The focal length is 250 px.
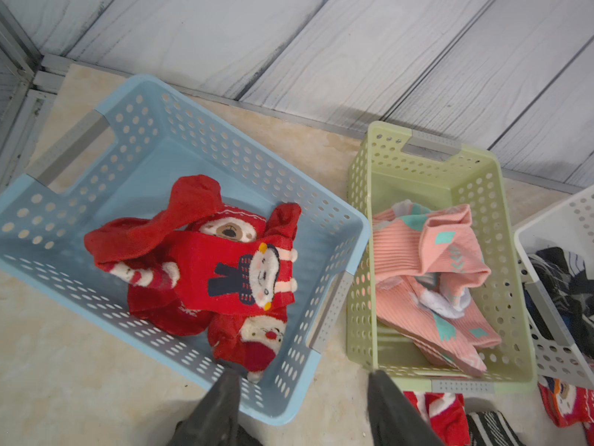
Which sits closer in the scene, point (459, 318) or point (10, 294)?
point (10, 294)

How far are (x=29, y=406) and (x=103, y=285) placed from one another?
11.3 cm

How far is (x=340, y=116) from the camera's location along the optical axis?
0.419m

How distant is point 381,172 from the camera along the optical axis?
0.402 meters

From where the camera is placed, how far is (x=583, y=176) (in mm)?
516

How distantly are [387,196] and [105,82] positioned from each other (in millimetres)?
422

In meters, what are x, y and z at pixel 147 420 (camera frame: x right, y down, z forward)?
(-0.152, 0.186, 0.242)

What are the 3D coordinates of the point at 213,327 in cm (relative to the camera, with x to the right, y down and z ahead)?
(-9.0, 10.6, 26.3)

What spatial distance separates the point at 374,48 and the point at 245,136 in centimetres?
19.8

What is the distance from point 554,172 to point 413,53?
0.428 m

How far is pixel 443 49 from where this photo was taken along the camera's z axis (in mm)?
321

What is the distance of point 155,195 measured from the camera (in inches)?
12.17

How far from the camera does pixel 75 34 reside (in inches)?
12.89

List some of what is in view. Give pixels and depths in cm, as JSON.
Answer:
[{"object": "blue basket", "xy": [59, 216], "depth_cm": 24.7}]

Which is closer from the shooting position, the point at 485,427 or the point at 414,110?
the point at 485,427

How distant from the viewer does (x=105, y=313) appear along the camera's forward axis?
0.684 feet

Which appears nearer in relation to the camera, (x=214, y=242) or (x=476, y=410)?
(x=214, y=242)

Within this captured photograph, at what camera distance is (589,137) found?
427 mm
